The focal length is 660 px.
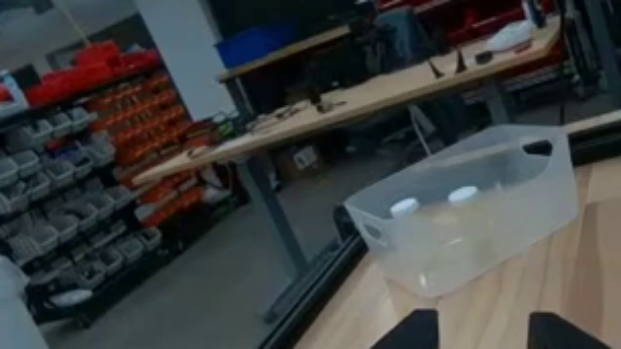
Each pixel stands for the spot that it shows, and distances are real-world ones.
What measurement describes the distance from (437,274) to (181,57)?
5.466 meters

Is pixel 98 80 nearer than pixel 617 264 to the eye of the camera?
No

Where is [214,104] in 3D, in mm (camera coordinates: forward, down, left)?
(5796, -570, 767)

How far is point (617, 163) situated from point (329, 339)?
0.359 metres

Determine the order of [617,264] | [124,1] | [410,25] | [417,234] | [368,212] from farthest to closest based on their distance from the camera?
1. [124,1]
2. [410,25]
3. [368,212]
4. [417,234]
5. [617,264]

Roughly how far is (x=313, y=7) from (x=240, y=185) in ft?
4.732

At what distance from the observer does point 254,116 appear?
3306 mm

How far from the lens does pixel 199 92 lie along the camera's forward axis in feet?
19.037

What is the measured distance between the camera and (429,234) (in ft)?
1.782

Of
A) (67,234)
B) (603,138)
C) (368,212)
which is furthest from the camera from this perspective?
(67,234)

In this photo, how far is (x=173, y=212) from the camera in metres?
4.851

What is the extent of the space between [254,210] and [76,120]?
4.241 feet

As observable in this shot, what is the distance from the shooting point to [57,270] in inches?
161.97

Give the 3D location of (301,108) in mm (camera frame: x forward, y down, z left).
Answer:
(2931, -280, 26)

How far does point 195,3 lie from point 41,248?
252.6cm

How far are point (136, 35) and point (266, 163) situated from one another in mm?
3269

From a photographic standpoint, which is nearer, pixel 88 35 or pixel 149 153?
pixel 149 153

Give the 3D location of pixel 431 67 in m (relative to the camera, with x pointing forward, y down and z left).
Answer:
(2.467, -0.398, -0.457)

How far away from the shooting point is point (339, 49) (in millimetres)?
3509

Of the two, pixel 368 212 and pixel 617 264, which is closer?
pixel 617 264

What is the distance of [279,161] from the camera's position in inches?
194.26

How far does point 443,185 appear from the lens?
2.238 feet

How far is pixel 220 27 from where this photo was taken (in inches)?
214.75
